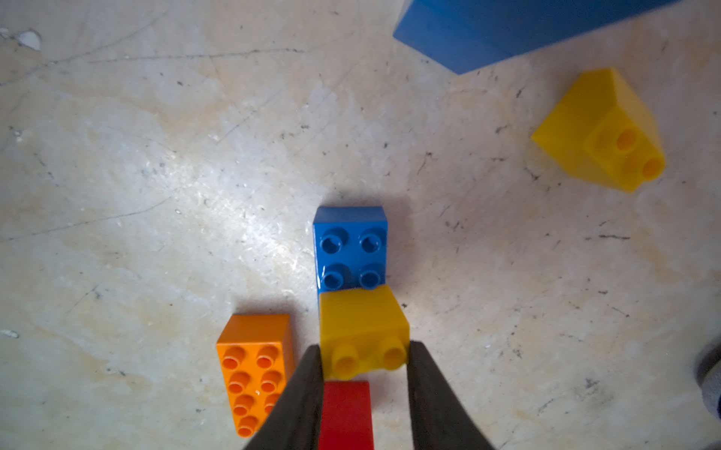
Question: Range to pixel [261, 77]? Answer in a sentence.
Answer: The depth of pixel [261, 77] is 10.2 cm.

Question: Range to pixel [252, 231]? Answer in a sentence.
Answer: The depth of pixel [252, 231] is 12.4 cm.

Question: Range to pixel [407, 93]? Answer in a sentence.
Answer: The depth of pixel [407, 93] is 10.8 cm.

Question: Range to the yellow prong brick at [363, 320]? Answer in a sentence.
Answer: The depth of the yellow prong brick at [363, 320] is 9.4 cm.

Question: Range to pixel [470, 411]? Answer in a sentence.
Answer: The depth of pixel [470, 411] is 18.1 cm.

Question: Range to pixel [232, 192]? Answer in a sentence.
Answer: The depth of pixel [232, 192] is 11.8 cm.

